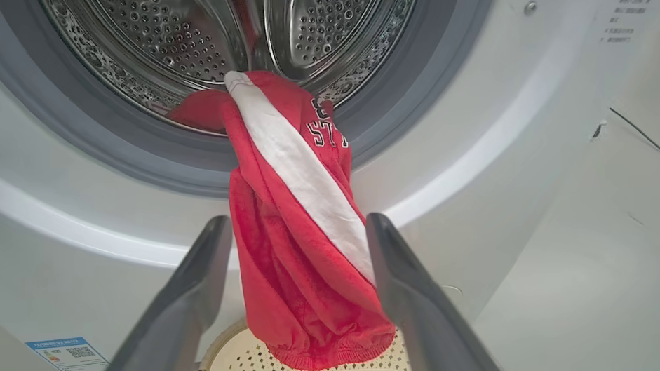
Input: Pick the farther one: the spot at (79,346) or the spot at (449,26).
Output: spot at (79,346)
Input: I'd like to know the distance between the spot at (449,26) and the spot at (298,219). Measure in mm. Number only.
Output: 155
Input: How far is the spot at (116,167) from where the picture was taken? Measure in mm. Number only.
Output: 249
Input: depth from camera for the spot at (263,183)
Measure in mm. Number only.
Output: 220
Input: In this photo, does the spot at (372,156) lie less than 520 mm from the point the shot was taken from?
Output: Yes
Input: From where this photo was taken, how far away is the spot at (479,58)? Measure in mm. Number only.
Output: 243
